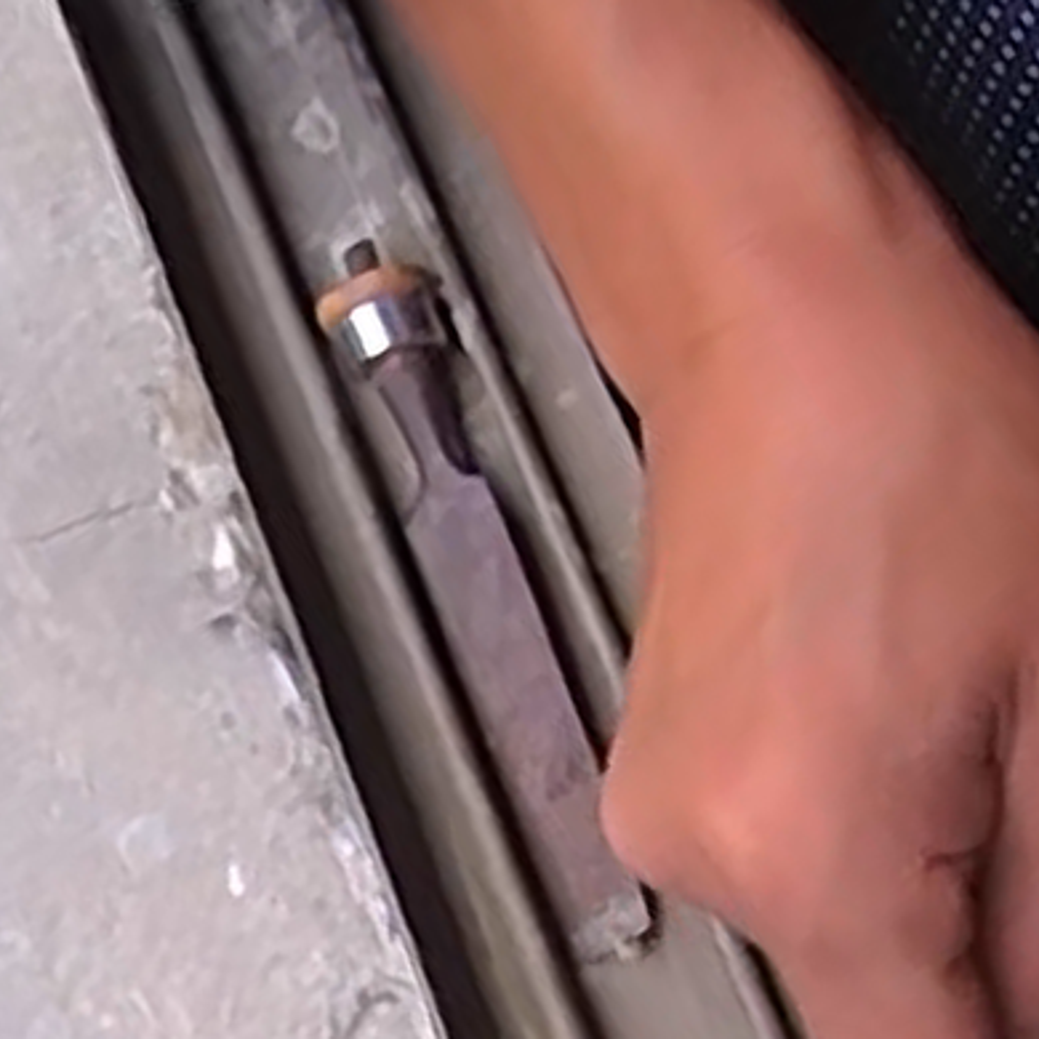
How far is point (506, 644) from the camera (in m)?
0.314
